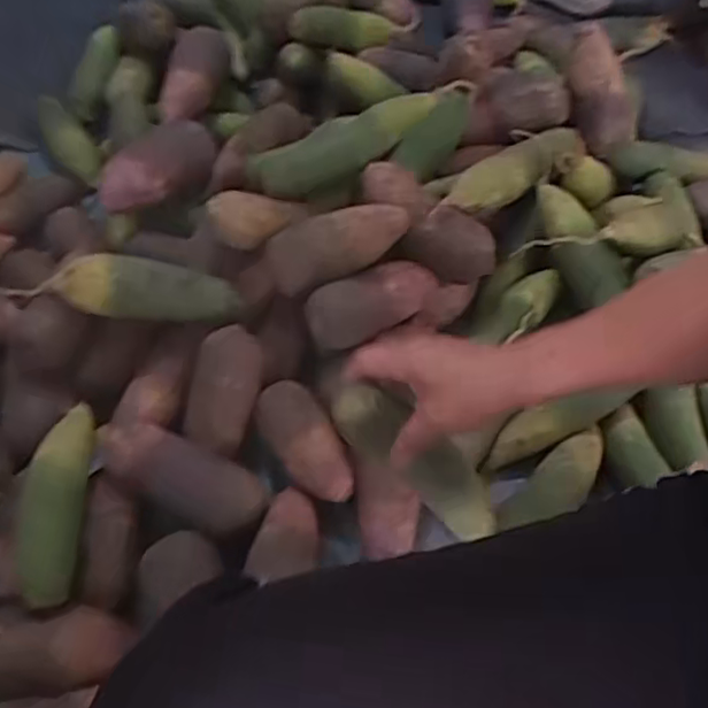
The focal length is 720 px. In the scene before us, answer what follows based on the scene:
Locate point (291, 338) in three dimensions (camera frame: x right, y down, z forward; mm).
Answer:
(-71, -18, 818)

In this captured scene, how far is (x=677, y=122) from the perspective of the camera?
1.13 meters

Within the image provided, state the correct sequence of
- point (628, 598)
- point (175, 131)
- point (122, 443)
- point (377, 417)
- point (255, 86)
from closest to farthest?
point (628, 598)
point (377, 417)
point (122, 443)
point (175, 131)
point (255, 86)

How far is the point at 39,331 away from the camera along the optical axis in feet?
2.42

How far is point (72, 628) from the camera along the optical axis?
626 millimetres

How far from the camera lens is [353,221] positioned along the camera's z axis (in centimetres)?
75.8

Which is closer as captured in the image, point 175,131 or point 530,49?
point 175,131

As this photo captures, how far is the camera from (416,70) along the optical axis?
99.7 cm

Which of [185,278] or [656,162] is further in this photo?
[656,162]

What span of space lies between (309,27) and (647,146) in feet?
1.72

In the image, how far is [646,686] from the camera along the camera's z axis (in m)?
0.31

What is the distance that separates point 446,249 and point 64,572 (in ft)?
1.61

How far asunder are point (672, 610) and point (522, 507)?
0.41 metres

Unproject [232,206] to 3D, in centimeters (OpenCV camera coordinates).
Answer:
(-12.8, -15.6, 75.9)

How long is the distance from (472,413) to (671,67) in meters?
0.86

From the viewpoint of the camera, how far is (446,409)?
48.4 cm

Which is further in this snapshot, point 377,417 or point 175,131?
point 175,131

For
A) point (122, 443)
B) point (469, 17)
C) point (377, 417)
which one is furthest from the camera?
point (469, 17)

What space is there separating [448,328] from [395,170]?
18.6 centimetres

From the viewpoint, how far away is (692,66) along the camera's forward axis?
111.5 cm

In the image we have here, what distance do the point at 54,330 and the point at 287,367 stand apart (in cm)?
25.5

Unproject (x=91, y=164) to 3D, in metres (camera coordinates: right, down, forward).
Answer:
(-0.363, -0.262, 0.993)

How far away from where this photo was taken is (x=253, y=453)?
747 millimetres
